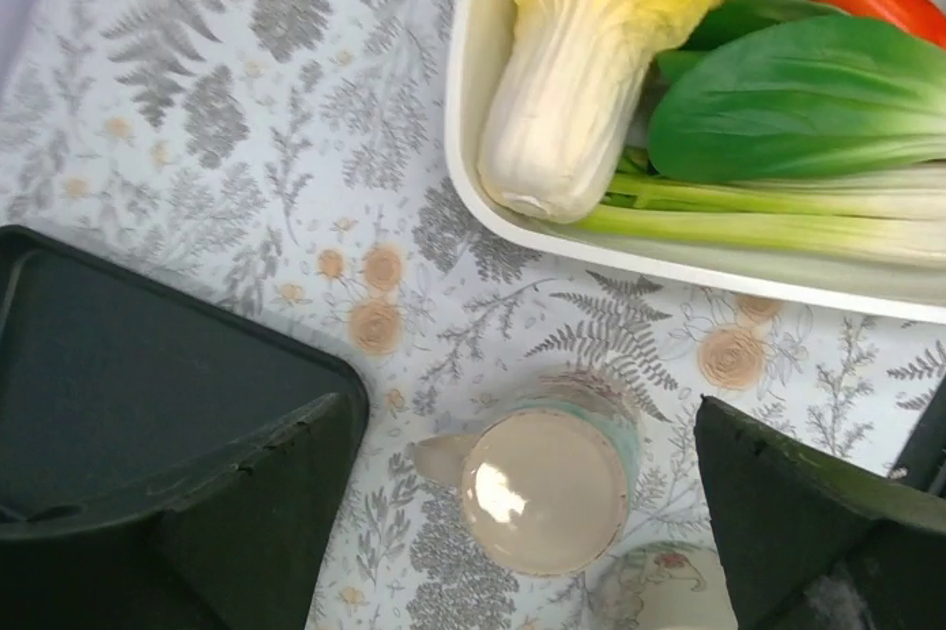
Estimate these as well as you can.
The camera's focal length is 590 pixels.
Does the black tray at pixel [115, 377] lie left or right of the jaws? Left
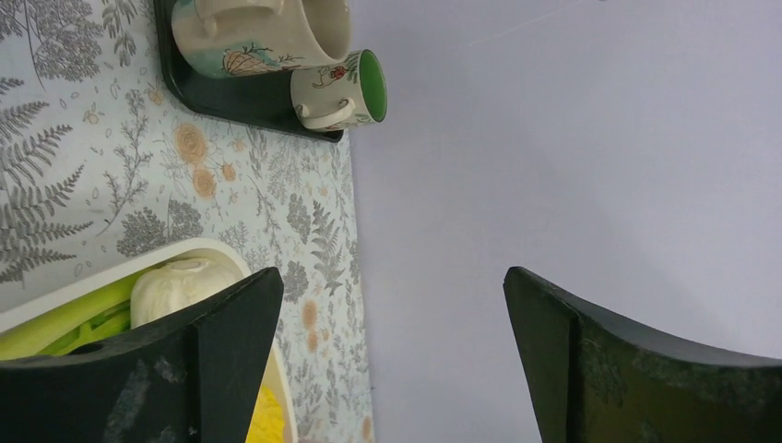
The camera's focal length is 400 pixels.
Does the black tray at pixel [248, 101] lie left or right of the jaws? Left
